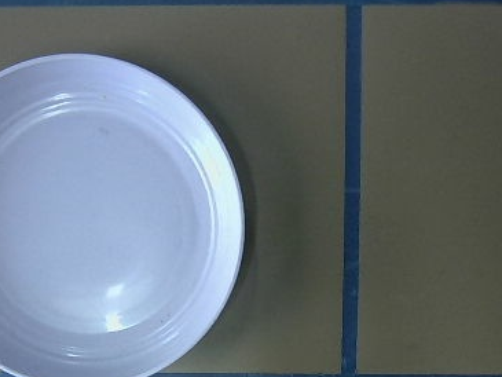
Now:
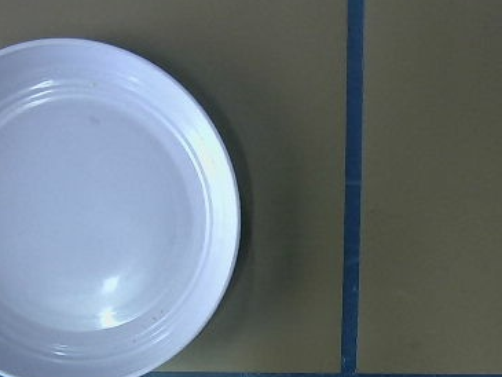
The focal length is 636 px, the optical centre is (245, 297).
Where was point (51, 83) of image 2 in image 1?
[63, 96]
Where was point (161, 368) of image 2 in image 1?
[168, 369]
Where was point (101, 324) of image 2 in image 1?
[110, 326]
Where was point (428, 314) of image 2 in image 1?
[425, 316]
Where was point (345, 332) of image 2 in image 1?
[346, 334]
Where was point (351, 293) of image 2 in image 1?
[351, 297]
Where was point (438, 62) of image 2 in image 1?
[433, 75]
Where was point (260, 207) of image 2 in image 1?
[263, 213]
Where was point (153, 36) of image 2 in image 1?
[160, 51]
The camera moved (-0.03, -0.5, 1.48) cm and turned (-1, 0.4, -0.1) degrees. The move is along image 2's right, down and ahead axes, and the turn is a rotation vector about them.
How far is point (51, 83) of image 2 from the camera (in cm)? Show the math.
Match in image 1: (63, 96)
Lens distortion: small
With the camera's turn undone = (63, 96) rotated by (1, -0.4, 0.1) degrees = (57, 83)
Shift in x = 57 - 51 = 6 px, too small to triangulate
Depth by eye ~ 37.3 cm
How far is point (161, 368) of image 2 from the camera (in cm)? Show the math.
Match in image 1: (168, 369)
Lens distortion: small
With the camera's turn undone = (168, 369) rotated by (1, -0.4, 0.1) degrees = (164, 358)
Shift in y = 358 - 368 = -10 px
Pixels from centre = 358 - 297 = 61 px
Depth = (focal length * move down - pixels from centre * move ahead) / shift = (636 * (-0.5) - 61 * 1.48) / (-10) = (-318 - 90.28) / (-10) = -408.28 / (-10) = 40.8 cm
